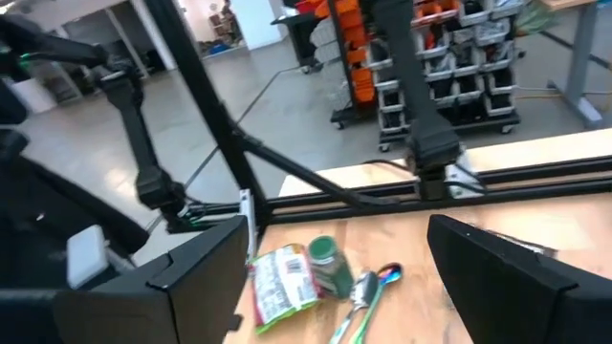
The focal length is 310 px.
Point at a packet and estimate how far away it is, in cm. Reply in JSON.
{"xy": [288, 292], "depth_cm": 49.1}
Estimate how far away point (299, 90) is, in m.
3.842
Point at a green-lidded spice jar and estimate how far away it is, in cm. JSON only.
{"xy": [328, 259], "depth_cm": 43.6}
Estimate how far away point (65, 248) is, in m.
1.046
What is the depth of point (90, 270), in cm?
86.1
